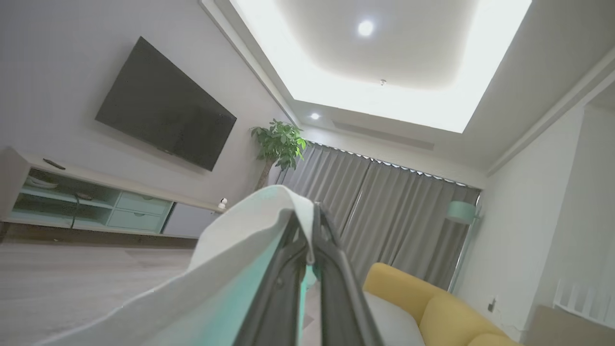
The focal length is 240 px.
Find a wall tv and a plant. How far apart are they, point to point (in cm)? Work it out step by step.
Wall tv: at (163, 119), depth ~ 209.0 cm
Plant: at (278, 142), depth ~ 322.3 cm
Gap in the image plane ~ 88.6 cm
Depth gap = 322.3 - 209.0 = 113.3 cm
Total distance = sqrt(gap in the image plane**2 + depth gap**2) = sqrt(88.6**2 + 113.3**2) = 143.8 cm
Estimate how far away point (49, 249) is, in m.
1.437
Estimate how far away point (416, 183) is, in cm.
339.3
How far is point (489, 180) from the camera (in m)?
2.945
